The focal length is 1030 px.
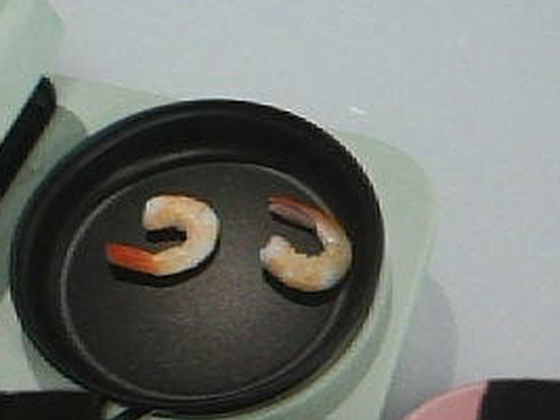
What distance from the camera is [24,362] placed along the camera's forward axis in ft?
1.453

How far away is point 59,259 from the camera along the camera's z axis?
47.5 cm

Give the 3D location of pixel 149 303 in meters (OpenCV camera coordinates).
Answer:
(-0.058, 0.041, 0.459)

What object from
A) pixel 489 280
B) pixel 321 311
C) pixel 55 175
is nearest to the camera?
pixel 321 311

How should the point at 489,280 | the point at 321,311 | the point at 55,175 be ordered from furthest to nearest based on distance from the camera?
the point at 489,280, the point at 55,175, the point at 321,311

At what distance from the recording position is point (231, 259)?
471 mm

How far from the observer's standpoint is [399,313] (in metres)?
0.445

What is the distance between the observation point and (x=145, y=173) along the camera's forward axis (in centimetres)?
50.3

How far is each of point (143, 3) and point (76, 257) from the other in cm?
24.9

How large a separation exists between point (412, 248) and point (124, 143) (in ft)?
0.479

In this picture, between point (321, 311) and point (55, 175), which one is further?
point (55, 175)

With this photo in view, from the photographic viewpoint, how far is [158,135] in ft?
1.636

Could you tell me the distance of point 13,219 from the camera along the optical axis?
1.614 feet

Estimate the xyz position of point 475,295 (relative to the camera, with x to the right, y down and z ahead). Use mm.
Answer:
(97, 42, 516)

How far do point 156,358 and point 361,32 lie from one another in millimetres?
284

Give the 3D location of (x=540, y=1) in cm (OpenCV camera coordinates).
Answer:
(16.3, -13.1, 64.6)

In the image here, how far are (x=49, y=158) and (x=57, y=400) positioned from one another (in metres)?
0.419

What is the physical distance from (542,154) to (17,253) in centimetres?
28.8

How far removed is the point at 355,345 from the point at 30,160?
0.194m

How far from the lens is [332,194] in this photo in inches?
18.76

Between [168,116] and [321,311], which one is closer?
[321,311]

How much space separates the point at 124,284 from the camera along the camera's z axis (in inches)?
18.38
